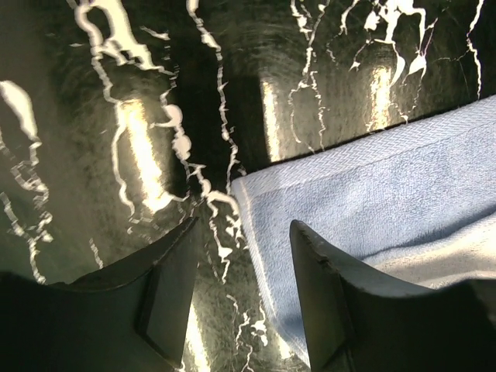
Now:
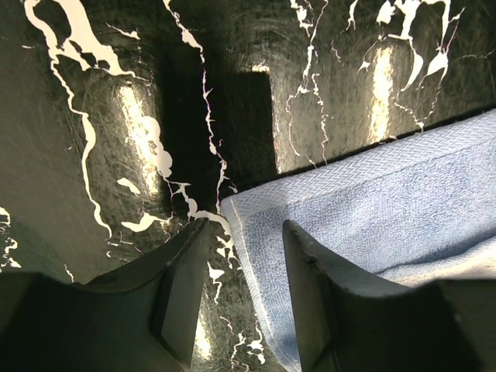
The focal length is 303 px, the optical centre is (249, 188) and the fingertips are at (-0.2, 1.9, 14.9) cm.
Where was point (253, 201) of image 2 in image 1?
[260, 182]
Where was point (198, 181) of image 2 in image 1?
[212, 164]
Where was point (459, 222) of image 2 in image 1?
[443, 206]
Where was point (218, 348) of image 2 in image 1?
[224, 328]
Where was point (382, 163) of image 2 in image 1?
[372, 150]
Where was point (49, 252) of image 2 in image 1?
[78, 226]
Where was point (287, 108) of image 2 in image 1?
[289, 101]
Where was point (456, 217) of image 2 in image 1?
[440, 202]
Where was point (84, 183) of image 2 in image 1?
[113, 163]
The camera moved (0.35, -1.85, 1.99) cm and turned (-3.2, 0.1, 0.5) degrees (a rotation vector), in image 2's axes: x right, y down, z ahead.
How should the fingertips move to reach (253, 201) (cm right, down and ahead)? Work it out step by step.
Same point in image 1: (260, 182)
Lens distortion: small
Corrected for the turn = (260, 182) rotated by (3.2, -0.1, -0.5) degrees = (259, 165)
Disparity in y = 165 - 201 = -36 px
Pixels from centre = 165 - 188 = -23 px
Depth = (focal length * move down - pixels from centre * move ahead) / disparity = (303 * (-1.85) - (-23) * 1.99) / (-36) = (-560.55 - (-45.77)) / (-36) = -514.78 / (-36) = 14.3 cm
Right of the camera = (x - centre x) * depth / focal length = (253 - 249) * 14.3 / 303 = 0.2 cm
Down from the camera = (y - centre y) * depth / focal length = (201 - 188) * 14.3 / 303 = 0.6 cm
Offset = (right, down, depth) - fingertips = (0.2, 0.6, 14.3) - (-0.2, 1.9, 14.9) = (0.4, -1.3, -0.6) cm
Would the fingertips close on that exact spot? maybe
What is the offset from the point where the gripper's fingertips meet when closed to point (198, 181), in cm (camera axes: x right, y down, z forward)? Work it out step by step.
Same point in image 1: (212, 164)
Lens distortion: small
Corrected for the turn = (212, 164) rotated by (3.2, -0.1, -0.5) degrees = (211, 147)
Disparity in y = 147 - 181 = -34 px
Pixels from centre = 147 - 188 = -41 px
Depth = (focal length * move down - pixels from centre * move ahead) / disparity = (303 * (-1.85) - (-41) * 1.99) / (-34) = (-560.55 - (-81.59)) / (-34) = -478.96 / (-34) = 14.1 cm
Right of the camera = (x - centre x) * depth / focal length = (198 - 249) * 14.1 / 303 = -2.4 cm
Down from the camera = (y - centre y) * depth / focal length = (181 - 188) * 14.1 / 303 = -0.3 cm
Offset = (right, down, depth) - fingertips = (-2.4, -0.3, 14.1) - (-0.2, 1.9, 14.9) = (-2.2, -2.2, -0.8) cm
Would the fingertips close on that exact spot? no
